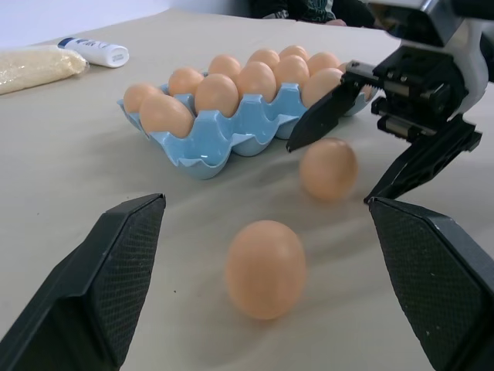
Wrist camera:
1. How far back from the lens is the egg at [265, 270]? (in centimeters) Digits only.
13.6
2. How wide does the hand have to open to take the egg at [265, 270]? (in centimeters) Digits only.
3.8
